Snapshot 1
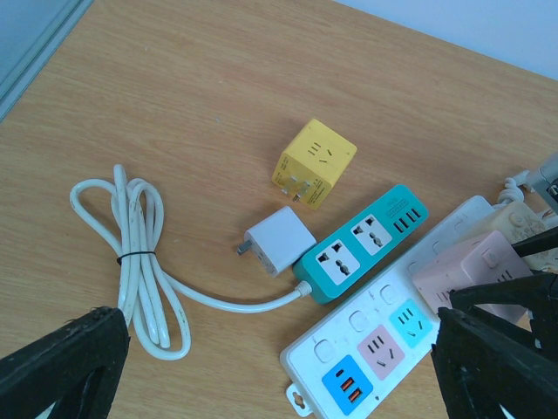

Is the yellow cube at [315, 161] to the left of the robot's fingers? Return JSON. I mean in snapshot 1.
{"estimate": false}
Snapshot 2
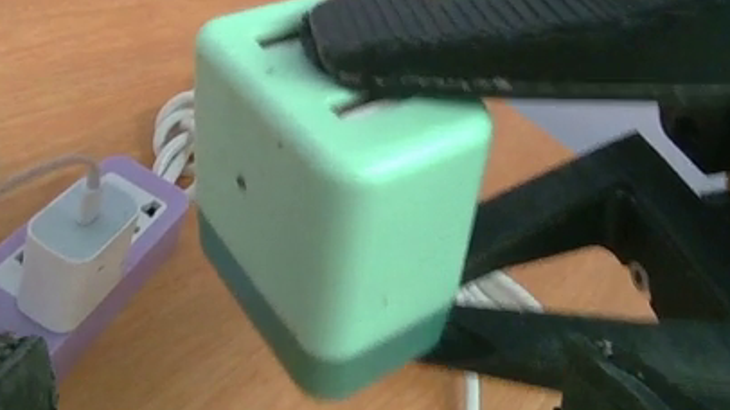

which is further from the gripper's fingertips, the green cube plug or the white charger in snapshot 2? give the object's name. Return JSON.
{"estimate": "white charger"}
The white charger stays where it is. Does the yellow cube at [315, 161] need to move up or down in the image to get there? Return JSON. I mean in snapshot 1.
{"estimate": "down"}
